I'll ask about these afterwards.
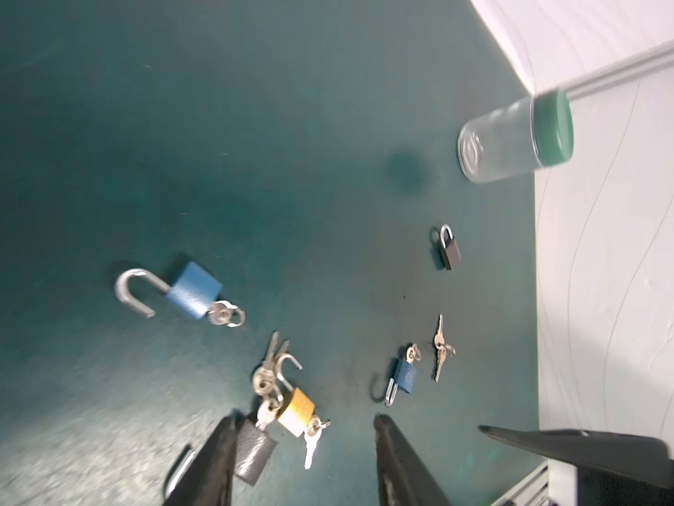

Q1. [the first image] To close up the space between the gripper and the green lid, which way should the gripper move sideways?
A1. Right.

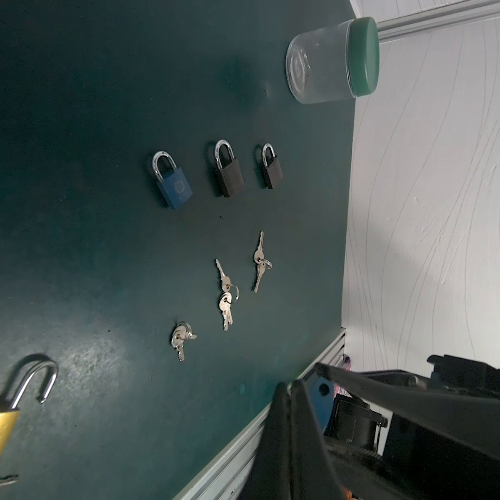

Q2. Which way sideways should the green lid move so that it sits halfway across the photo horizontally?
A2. Left.

